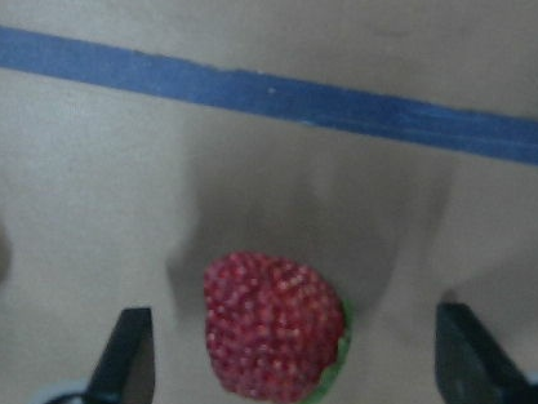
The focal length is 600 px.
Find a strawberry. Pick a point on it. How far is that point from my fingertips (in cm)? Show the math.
Where the fingertips would meet: at (292, 331), depth ≈ 16.0 cm
Strawberry: at (278, 336), depth ≈ 12.2 cm
Ahead = object depth - fingertip depth = 12.2 - 16.0 = -3.8 cm
Right of the fingertips ≈ -0.6 cm
Down from the fingertips ≈ -1.3 cm
Distance = sqrt(ahead^2 + right^2 + down^2) = sqrt((-3.8)^2 + (-0.6)^2 + (-1.3)^2) = 4.1 cm
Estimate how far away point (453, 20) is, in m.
0.122
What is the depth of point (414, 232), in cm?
14.0
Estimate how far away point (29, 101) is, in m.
0.141
